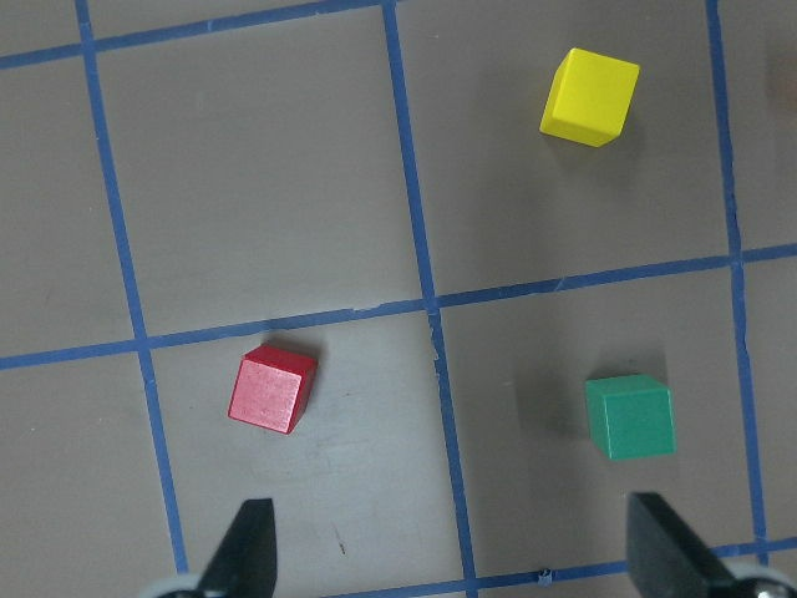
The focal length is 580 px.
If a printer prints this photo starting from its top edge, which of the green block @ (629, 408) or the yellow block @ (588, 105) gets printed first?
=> the yellow block
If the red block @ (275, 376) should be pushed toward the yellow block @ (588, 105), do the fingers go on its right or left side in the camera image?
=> left
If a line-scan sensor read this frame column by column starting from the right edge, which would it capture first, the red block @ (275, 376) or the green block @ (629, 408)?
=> the green block
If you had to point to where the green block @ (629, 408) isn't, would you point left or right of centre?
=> left
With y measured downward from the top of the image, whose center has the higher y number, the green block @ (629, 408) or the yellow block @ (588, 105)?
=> the green block
